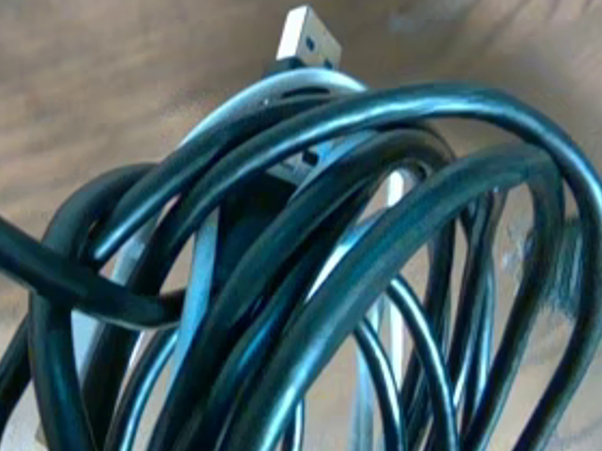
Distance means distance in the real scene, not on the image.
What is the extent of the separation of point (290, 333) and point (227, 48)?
304mm

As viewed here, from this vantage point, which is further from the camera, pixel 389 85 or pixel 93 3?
pixel 389 85

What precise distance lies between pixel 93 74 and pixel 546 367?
317 mm

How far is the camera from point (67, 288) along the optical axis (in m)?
0.08

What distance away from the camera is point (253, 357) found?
0.255 feet

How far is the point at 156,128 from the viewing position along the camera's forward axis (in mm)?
327

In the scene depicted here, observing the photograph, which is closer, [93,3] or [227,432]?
[227,432]

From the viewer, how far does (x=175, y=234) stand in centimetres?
8.7

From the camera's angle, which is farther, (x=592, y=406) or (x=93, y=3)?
(x=592, y=406)

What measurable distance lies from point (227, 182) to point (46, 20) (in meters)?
0.26

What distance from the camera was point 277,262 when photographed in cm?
8.3

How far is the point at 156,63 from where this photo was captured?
335mm

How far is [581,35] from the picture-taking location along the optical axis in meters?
0.55

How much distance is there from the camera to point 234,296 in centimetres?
7.9

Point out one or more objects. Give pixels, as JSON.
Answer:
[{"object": "black cable", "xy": [482, 106]}, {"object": "white cable", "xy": [203, 266]}, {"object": "metal plug", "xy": [309, 37]}]

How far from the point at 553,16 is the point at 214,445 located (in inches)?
20.43

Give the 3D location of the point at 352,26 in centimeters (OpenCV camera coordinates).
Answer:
(2.6, -11.2, 41.6)

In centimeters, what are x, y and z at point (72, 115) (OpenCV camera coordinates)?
(-10.2, -4.9, 30.3)
